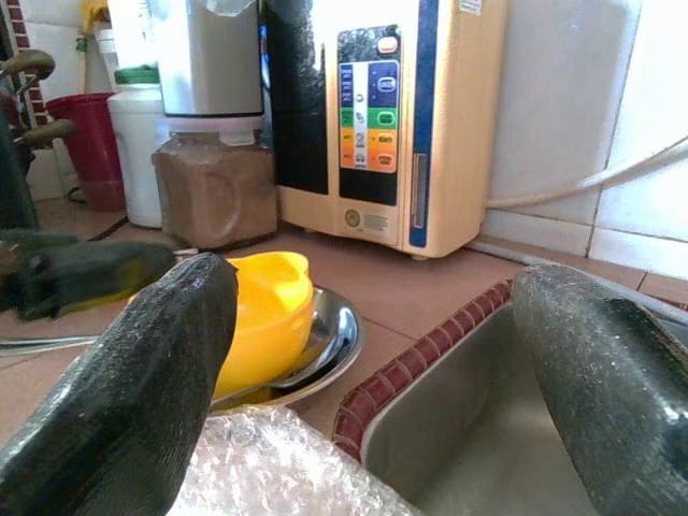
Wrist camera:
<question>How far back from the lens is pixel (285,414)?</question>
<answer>19.5 centimetres</answer>
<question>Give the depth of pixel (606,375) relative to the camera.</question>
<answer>6.7 centimetres</answer>
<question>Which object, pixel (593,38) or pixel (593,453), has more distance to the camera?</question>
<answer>pixel (593,38)</answer>
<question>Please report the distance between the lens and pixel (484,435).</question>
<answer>39.7 centimetres</answer>
